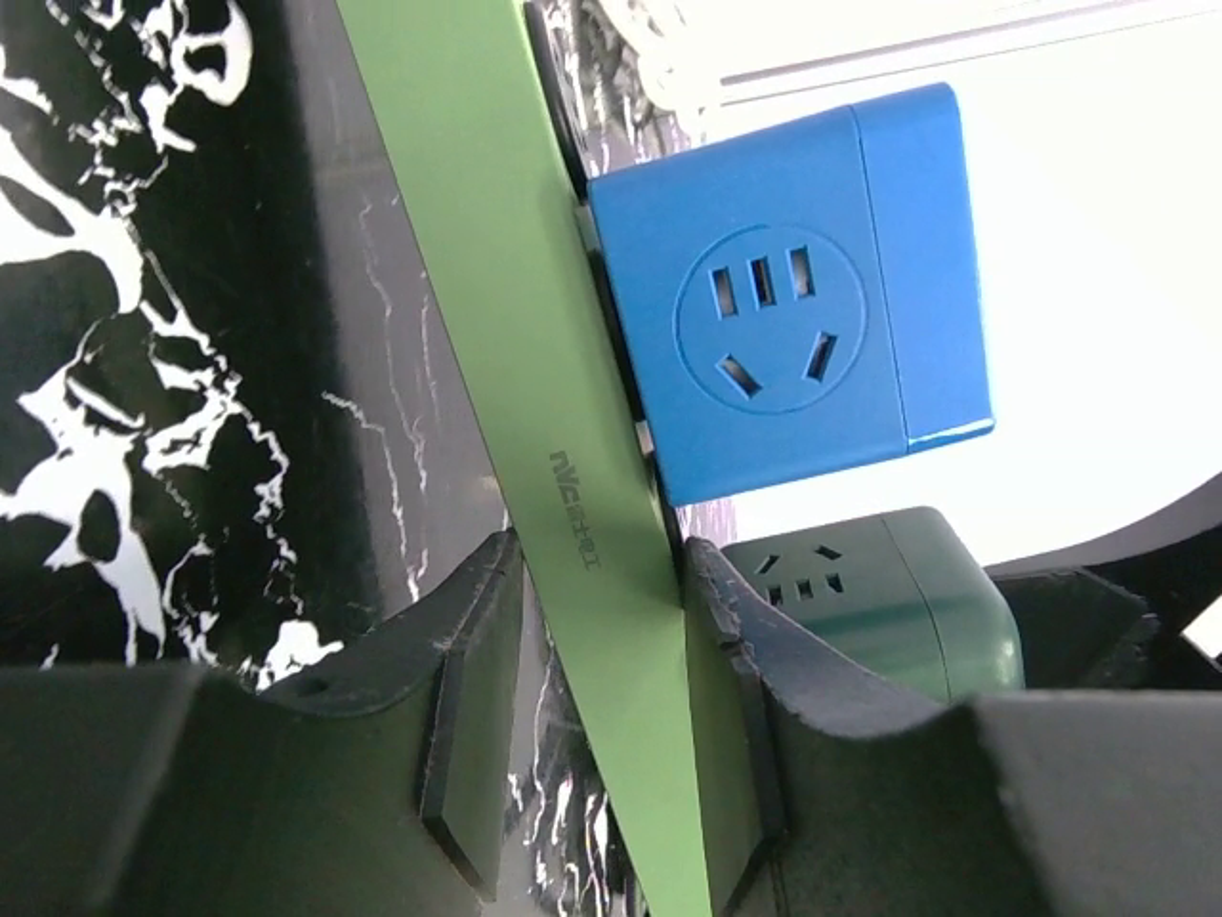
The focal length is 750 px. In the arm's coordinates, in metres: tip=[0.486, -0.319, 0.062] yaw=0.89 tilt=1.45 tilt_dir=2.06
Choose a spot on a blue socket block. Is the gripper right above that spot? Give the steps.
Blue socket block: at (791, 262)
Where the gripper would land: (604, 561)
Offset right in the picture ≈ -0.032 m (as if seen from straight overhead; perspective puts the point's pixel right of the landing spot)
Offset up in the picture ≈ 0.041 m
Picture right, in the arm's axes = (cos(yaw), sin(yaw)) = (cos(0.89), sin(0.89)) = (0.629, 0.777)
Picture up, in the arm's axes = (-sin(yaw), cos(yaw)) = (-0.777, 0.629)
Move = offset right × picture right + offset up × picture up = -0.032 × (0.629, 0.777) + 0.041 × (-0.777, 0.629) = (-0.052, 0.001) m
Goal = tip + move = (0.486, -0.319) + (-0.052, 0.001) = (0.434, -0.318) m
Distance to move = √((-0.052)² + 0.001²) = 0.052 m
Lined up (within 0.02 m)? 0.052 ≥ 0.02, so no
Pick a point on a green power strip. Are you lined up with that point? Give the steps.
Green power strip: at (447, 67)
Where the gripper would land: (604, 561)
Offset right in the picture ≈ -0.060 m
Offset up in the picture ≈ 0.068 m
Picture right, in the arm's axes = (cos(yaw), sin(yaw)) = (cos(0.89), sin(0.89)) = (0.629, 0.777)
Picture up, in the arm's axes = (-sin(yaw), cos(yaw)) = (-0.777, 0.629)
Move = offset right × picture right + offset up × picture up = -0.060 × (0.629, 0.777) + 0.068 × (-0.777, 0.629) = (-0.091, -0.004) m
Goal = tip + move = (0.486, -0.319) + (-0.091, -0.004) = (0.395, -0.323) m
Distance to move = √((-0.091)² + (-0.004)²) = 0.091 m
Lined up (within 0.02 m)? 0.091 ≥ 0.02, so no
